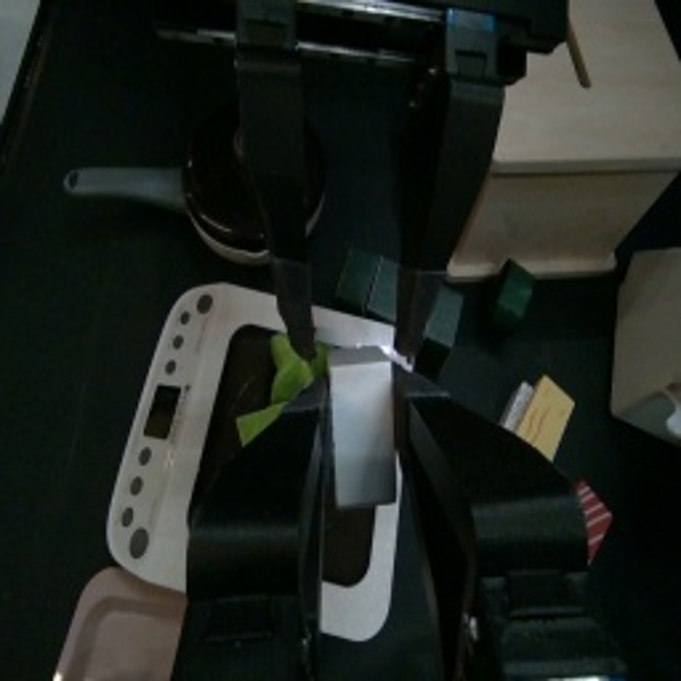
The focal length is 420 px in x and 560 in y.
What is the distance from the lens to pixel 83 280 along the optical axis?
344mm

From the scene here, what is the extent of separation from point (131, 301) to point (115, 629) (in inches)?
7.12

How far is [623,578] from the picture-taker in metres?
0.290

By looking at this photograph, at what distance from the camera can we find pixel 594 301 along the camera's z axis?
370 millimetres

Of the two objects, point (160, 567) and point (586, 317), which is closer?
point (160, 567)

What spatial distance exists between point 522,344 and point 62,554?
14.29 inches

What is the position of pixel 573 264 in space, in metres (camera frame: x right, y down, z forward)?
(0.205, -0.051, 0.364)

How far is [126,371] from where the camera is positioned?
1.046 ft

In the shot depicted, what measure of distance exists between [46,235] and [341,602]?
0.334 m

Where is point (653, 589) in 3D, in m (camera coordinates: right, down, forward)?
(0.219, 0.130, 0.289)

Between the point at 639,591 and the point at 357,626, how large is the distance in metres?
0.199

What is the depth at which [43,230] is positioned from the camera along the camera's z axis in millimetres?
360

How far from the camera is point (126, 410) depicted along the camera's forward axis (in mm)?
309

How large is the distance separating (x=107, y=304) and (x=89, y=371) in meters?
0.044

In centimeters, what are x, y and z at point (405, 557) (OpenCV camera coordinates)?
(4.6, 11.4, 29.3)

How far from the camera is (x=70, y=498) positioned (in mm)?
286

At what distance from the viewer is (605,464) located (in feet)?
1.045

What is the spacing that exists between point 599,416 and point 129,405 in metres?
0.367

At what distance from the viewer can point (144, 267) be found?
351 mm
